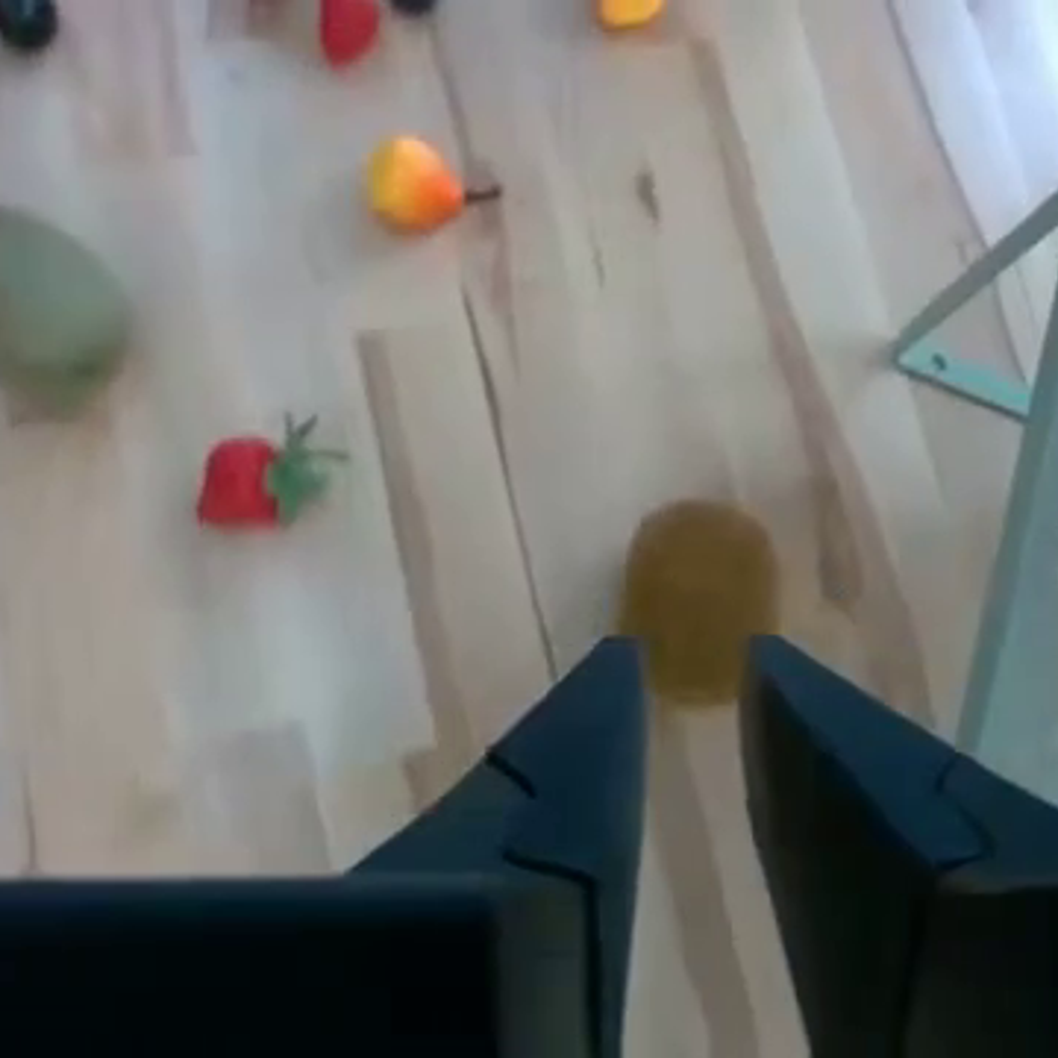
Would a gripper moving from the small red strawberry seen at [263, 480] to the brown kiwi need to go leftward in the frame? No
A guess about which side of the small red strawberry seen at [263, 480] the brown kiwi is on turned out correct. Which side was guessed, right or left? Right
